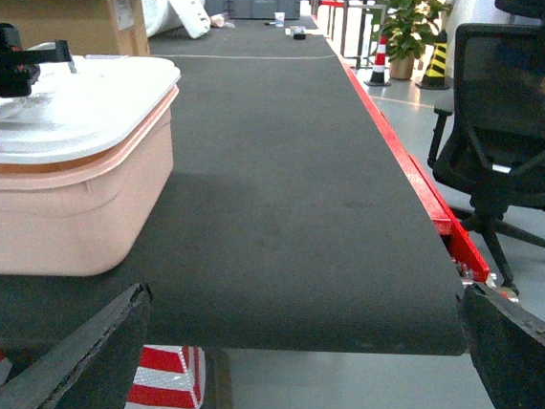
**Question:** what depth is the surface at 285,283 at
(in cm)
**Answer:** 44.0 centimeters

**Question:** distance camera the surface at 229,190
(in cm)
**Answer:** 61.7 centimeters

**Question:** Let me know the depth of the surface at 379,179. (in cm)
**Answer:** 65.7 centimeters

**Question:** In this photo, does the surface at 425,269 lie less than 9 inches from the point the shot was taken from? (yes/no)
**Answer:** No

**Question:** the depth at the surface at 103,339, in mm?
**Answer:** 79 millimeters

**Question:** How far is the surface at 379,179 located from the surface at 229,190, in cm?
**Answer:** 25.3 centimeters

